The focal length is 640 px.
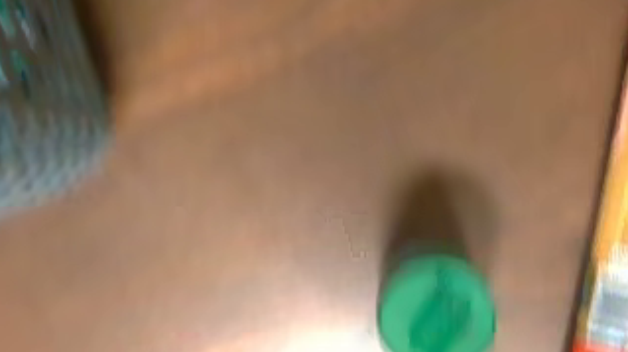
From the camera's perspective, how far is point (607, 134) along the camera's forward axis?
0.410 m

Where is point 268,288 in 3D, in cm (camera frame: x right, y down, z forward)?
(-3.0, 7.7, 44.3)

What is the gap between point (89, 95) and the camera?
1.396 feet

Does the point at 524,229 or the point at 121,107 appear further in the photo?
the point at 121,107

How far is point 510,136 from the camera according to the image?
41.9 cm

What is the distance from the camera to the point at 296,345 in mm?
441

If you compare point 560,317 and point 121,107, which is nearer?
point 560,317

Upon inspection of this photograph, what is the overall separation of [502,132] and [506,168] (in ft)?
0.078

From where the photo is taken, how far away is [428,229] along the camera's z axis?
42.8 centimetres

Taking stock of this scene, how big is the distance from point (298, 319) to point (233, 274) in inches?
2.15

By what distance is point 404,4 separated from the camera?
1.400 feet

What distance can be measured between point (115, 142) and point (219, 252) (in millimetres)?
106

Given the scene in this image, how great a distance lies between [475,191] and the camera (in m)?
0.423

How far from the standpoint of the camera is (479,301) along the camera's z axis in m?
0.343

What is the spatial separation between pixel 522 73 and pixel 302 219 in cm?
17.8

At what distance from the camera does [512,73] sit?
41.8 centimetres

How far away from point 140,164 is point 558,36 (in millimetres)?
297

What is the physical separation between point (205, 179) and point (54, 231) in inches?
4.52

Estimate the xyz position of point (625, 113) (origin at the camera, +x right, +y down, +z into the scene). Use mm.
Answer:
(199, -40, 394)

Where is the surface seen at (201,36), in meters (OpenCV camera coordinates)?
(-0.076, -0.096, 0.446)
